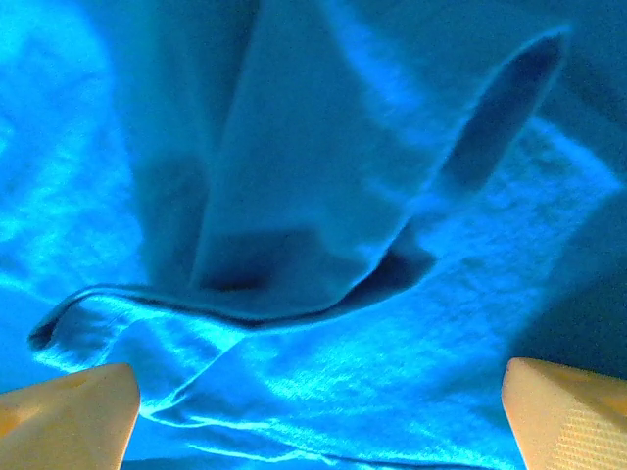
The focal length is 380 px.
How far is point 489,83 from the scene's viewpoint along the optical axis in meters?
0.07

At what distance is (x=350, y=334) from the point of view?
0.361 ft

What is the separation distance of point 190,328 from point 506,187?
0.335ft

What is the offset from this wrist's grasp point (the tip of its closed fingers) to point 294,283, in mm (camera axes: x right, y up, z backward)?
(-7, 23, -7)

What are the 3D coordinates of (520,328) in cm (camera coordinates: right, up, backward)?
(4.9, -2.2, -9.1)

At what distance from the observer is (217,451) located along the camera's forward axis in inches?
6.59

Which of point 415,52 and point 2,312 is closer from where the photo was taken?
point 415,52

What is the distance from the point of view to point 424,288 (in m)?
0.10

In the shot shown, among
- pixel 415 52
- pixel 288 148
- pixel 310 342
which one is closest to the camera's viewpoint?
pixel 415 52

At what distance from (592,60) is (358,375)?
0.10m

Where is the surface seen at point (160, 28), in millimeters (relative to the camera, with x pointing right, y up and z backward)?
(-41, 54, -100)

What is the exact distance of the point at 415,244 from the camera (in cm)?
8.9

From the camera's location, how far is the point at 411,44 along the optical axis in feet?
0.23

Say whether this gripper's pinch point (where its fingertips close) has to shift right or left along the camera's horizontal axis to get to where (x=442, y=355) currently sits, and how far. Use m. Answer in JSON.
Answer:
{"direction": "right", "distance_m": 0.033}

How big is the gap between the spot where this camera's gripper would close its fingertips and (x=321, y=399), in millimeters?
41

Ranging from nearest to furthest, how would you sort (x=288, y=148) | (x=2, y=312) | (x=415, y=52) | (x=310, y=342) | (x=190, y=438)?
(x=415, y=52) → (x=288, y=148) → (x=310, y=342) → (x=190, y=438) → (x=2, y=312)

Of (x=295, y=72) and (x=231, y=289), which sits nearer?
(x=295, y=72)

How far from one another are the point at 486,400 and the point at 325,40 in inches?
3.90

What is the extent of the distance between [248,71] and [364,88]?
0.03m

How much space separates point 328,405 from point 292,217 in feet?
0.23

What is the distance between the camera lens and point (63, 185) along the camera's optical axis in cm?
14.5

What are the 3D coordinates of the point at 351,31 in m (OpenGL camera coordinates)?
(0.007, 0.039, -0.074)

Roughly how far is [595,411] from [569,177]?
42 mm

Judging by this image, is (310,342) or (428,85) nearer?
(428,85)

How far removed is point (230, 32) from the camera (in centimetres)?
9.1

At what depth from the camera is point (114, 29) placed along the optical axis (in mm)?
107

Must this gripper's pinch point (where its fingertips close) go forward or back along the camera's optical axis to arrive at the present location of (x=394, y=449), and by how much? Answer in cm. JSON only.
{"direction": "forward", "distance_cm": 3.3}
